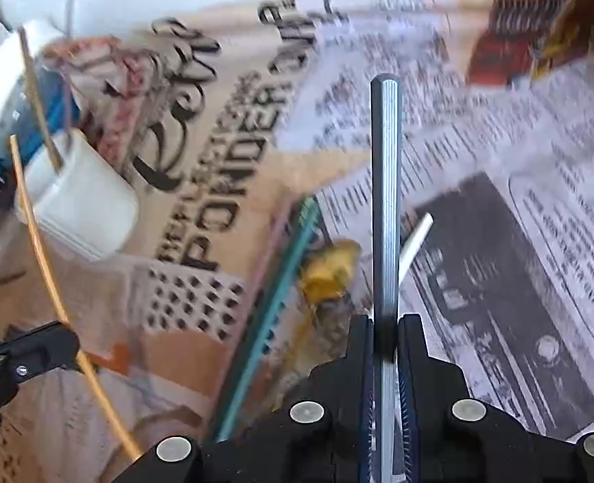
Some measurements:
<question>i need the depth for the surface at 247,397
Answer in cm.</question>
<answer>roughly 25.3 centimetres</answer>
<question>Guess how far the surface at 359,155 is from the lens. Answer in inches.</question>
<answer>roughly 12.0 inches</answer>
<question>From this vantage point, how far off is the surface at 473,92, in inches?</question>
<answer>roughly 11.5 inches</answer>
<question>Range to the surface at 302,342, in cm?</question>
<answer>roughly 25.0 centimetres</answer>
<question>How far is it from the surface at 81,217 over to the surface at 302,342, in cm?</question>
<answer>roughly 21.5 centimetres</answer>
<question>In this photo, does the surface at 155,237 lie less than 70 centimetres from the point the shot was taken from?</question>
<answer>yes</answer>
